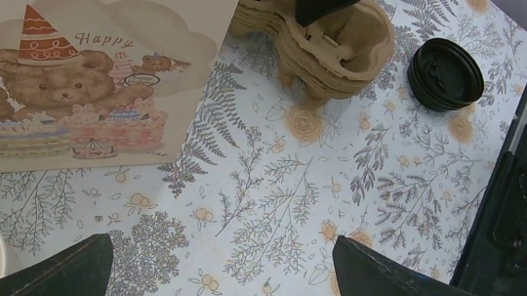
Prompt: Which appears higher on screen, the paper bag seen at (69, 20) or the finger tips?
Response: The paper bag seen at (69, 20) is higher in the camera image.

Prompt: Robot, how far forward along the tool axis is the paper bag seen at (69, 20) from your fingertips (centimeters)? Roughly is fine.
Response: The forward offset of the paper bag seen at (69, 20) from the gripper's fingertips along the gripper's axis is 8 centimeters.

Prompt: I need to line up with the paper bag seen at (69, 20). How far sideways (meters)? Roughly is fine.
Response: In the left-right direction, the paper bag seen at (69, 20) is displaced from the claw by 0.07 meters to the left.

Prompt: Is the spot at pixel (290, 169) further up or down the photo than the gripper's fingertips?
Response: In the photo, the spot at pixel (290, 169) appears further up.

